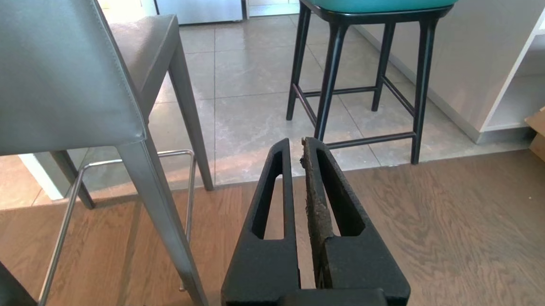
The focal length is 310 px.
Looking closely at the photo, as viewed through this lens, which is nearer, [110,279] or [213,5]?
[110,279]

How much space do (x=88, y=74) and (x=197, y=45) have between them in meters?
1.831

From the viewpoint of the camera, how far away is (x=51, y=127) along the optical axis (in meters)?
0.364

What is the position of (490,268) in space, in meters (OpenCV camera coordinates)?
(0.584, 0.310, 0.810)

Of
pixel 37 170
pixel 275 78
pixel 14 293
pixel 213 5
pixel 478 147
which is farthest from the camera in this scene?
pixel 213 5

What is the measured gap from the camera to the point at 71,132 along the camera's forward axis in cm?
37.1

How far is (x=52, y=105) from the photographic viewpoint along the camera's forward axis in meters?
0.347

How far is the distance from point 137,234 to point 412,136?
938 millimetres

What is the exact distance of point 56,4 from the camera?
11.24 inches

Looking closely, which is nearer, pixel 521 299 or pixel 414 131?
pixel 521 299

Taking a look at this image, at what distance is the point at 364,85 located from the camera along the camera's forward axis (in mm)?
1585

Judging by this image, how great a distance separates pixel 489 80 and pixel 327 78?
1.940 ft

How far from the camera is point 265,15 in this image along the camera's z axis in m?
2.460

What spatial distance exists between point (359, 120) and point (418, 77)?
419mm

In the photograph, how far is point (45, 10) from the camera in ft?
0.943

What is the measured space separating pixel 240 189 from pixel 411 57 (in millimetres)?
1063

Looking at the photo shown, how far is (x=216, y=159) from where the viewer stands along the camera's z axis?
3.825ft

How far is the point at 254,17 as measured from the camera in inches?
95.68

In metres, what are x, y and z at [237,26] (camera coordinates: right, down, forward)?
(-0.257, -0.934, 2.286)

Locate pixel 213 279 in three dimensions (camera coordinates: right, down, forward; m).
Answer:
(-0.156, 0.335, 0.807)

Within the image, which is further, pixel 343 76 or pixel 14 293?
pixel 343 76

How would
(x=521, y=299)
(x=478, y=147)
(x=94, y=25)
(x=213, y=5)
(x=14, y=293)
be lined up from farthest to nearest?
1. (x=213, y=5)
2. (x=478, y=147)
3. (x=521, y=299)
4. (x=14, y=293)
5. (x=94, y=25)

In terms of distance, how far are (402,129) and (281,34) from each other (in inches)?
47.76
